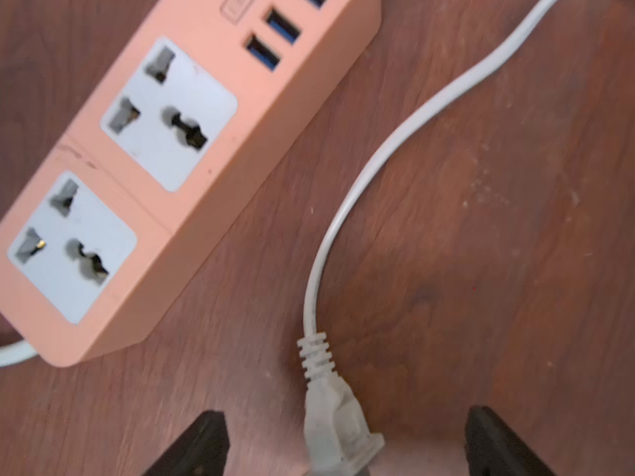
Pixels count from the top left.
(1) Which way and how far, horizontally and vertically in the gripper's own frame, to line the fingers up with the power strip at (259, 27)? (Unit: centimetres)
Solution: 2.8 centimetres to the left and 9.6 centimetres up
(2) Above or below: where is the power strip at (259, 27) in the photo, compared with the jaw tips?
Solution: above
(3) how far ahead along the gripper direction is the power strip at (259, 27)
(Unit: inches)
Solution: 2.0 inches
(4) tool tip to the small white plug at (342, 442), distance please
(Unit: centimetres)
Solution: 1.3 centimetres
